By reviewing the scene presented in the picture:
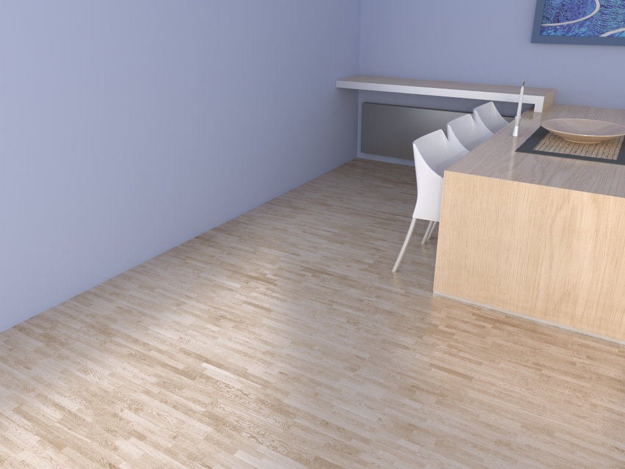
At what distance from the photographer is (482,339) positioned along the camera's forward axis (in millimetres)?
2635

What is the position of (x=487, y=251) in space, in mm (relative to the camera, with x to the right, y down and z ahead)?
(904, 87, 2797)

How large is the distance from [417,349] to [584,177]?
118cm

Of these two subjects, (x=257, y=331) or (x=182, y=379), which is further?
(x=257, y=331)

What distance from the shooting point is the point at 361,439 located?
2.04m

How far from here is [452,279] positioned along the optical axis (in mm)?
2960

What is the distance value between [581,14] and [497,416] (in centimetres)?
341

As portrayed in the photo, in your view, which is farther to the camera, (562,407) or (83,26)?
(83,26)

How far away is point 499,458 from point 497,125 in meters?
2.94

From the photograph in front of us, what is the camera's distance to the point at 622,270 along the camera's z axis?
2478 millimetres

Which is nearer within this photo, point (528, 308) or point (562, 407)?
point (562, 407)

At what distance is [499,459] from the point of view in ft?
6.39

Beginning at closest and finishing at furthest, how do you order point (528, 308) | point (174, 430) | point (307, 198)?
point (174, 430)
point (528, 308)
point (307, 198)

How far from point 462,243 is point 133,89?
2.03 metres

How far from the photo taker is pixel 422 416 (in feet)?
7.07

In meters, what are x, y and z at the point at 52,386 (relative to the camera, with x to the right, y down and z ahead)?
(-1.12, 0.65, 2.34)

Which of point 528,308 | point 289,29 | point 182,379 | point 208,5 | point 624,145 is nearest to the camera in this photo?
point 182,379

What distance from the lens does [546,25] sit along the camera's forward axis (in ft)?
14.1

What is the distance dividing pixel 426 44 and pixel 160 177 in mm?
2849

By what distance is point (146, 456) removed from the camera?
1972 millimetres

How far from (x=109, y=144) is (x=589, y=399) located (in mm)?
2696

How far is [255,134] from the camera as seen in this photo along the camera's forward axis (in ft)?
13.6

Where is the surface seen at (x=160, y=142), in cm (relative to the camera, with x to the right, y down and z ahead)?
(-94, -57, 336)
